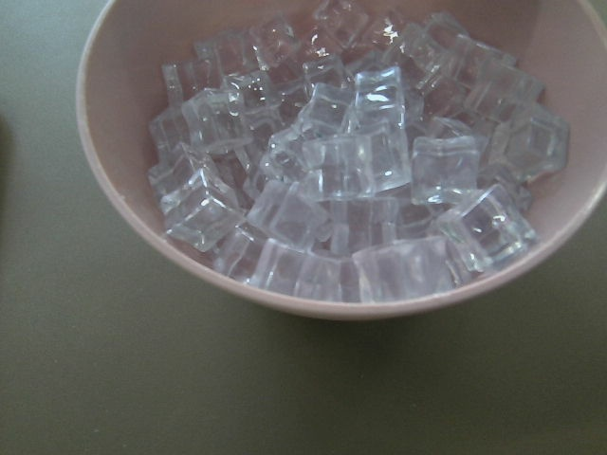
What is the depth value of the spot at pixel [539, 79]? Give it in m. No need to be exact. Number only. 0.20
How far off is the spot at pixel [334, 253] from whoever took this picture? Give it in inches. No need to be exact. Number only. 7
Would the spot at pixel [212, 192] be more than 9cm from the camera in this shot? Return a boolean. true
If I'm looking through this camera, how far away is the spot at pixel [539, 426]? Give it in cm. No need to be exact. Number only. 20
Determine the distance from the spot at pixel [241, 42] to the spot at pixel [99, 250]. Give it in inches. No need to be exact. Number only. 5
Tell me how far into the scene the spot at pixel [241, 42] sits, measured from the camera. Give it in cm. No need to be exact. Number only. 23
